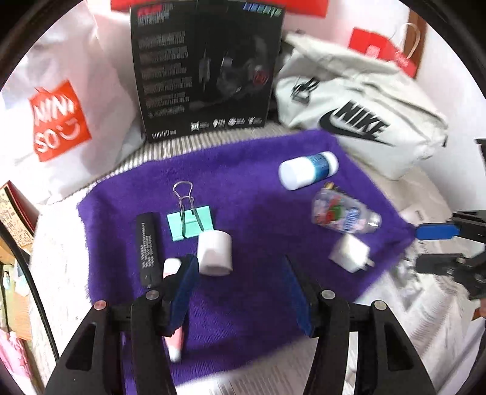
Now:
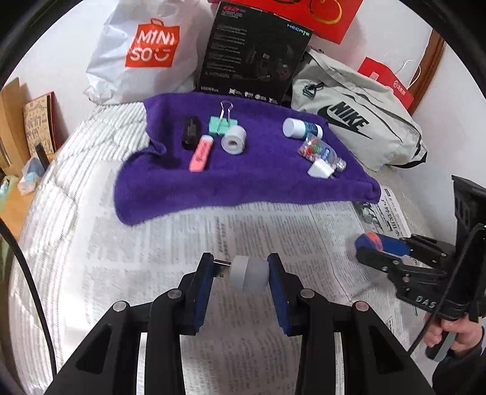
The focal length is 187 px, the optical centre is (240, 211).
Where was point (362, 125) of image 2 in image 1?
[380, 130]
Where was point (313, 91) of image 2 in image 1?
[306, 93]
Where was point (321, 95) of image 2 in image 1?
[318, 97]
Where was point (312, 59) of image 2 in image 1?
[294, 49]
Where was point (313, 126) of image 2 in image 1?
[321, 158]
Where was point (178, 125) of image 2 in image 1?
[129, 237]
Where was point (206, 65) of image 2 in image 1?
[145, 106]
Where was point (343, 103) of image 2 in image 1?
[351, 104]
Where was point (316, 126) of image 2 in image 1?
[326, 156]
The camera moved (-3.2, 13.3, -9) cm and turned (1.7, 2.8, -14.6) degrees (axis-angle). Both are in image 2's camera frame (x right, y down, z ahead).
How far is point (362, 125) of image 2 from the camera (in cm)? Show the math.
In image 1: (380, 130)
Lens distortion: too large to triangulate
Depth by eye ~ 33.0 cm
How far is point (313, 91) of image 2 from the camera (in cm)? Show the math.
In image 1: (306, 93)
Lens distortion: too large to triangulate
Depth by eye ~ 36.5 cm
